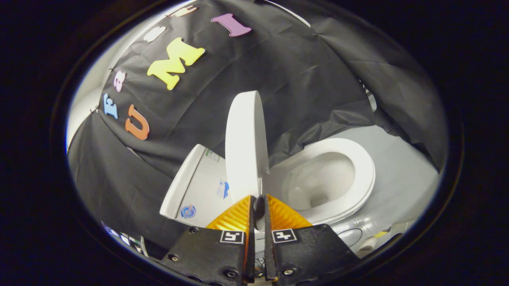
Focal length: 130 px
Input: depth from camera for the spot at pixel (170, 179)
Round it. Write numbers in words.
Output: one hundred ten centimetres
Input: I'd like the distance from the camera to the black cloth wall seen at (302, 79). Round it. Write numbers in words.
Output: seventy-one centimetres
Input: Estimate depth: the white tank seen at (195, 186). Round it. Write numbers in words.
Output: thirty-eight centimetres
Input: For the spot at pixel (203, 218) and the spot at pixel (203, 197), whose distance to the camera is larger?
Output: the spot at pixel (203, 197)
